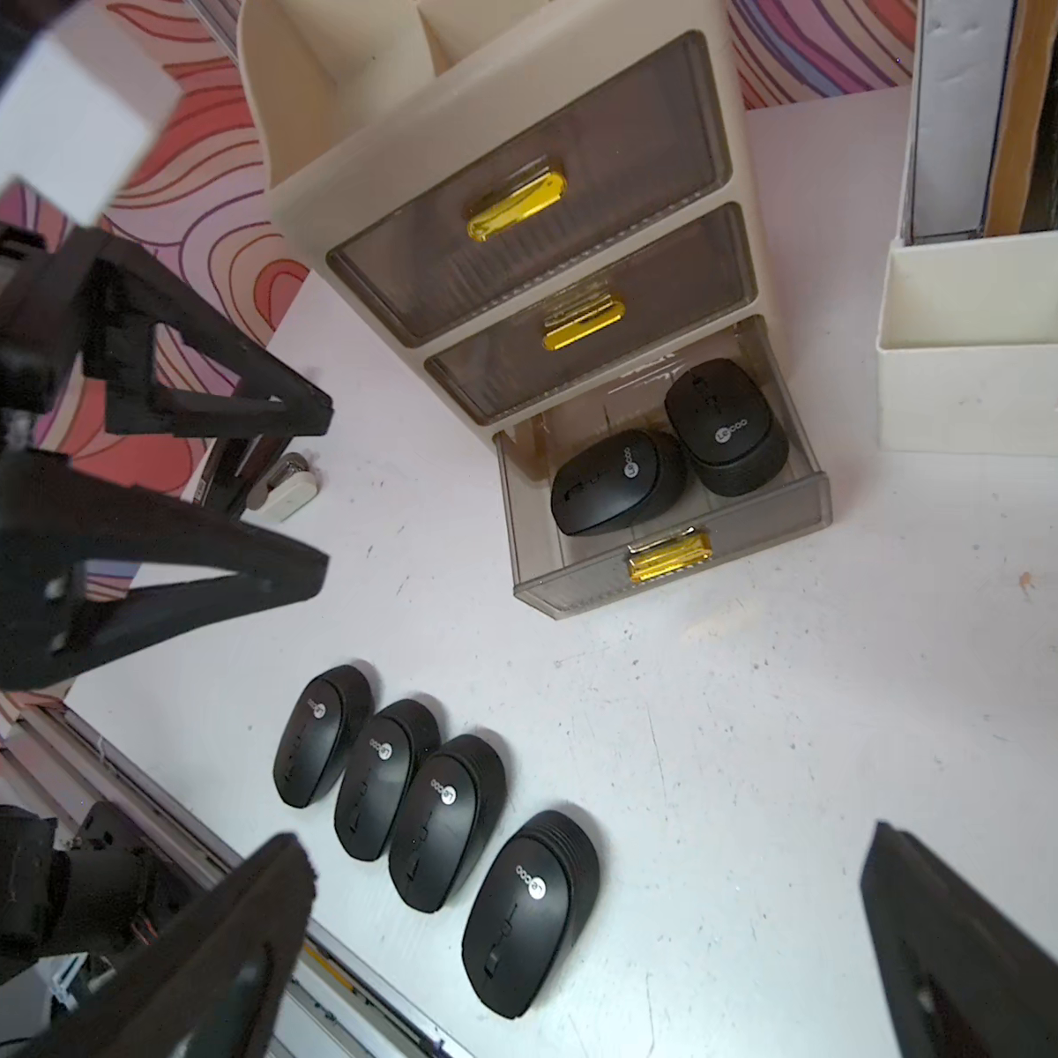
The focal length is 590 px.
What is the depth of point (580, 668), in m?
0.40
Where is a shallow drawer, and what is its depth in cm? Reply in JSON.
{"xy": [573, 575], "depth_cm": 35.8}
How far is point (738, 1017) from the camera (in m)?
0.29
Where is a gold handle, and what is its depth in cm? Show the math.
Location: (538, 192)
Opposite edges: (469, 236), (564, 176)
Apparent size = sqrt((564 - 469)**2 + (236 - 176)**2) = 112 px
Real size ~ 5.4 cm
Depth = focal length * real size / apparent size = 590 * 5.4 / 112 = 28.4 cm
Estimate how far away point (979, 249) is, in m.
0.31
